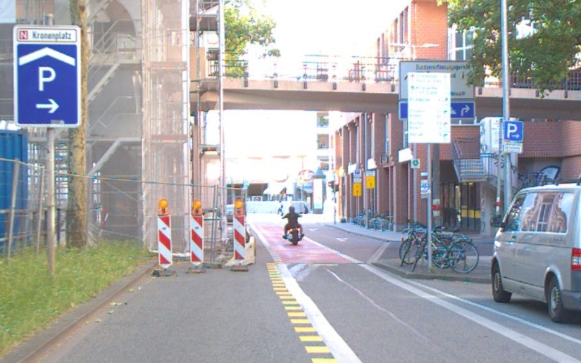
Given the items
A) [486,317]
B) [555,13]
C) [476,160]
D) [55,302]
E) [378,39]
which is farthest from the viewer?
[378,39]

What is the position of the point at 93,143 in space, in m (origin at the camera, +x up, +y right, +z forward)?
(1.04, -5.65, 32.74)

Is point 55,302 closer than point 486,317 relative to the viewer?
Yes

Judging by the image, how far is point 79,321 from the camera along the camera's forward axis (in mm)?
14043

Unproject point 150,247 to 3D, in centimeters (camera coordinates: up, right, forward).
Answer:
(-171, -377, 3075)

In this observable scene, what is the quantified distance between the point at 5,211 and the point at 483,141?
3563 centimetres

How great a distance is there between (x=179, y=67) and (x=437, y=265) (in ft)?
31.9

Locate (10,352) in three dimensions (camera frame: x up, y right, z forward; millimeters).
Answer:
(-1556, -2656, 10828)

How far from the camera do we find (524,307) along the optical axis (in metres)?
17.7

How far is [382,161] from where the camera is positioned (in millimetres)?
68367

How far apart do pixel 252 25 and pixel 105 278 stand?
39.2 metres

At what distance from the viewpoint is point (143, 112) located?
30748 millimetres

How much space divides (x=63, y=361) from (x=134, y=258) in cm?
1595

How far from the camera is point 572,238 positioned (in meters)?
15.2

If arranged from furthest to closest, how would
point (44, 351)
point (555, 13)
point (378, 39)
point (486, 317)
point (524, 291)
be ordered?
point (378, 39), point (555, 13), point (524, 291), point (486, 317), point (44, 351)

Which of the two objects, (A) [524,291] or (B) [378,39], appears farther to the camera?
(B) [378,39]

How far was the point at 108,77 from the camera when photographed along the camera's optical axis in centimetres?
3077

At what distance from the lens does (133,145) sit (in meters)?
37.1

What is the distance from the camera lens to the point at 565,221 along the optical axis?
15692 millimetres

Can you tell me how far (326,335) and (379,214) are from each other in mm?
57933

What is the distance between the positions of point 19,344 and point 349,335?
4.08 meters

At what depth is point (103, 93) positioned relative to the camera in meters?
36.6
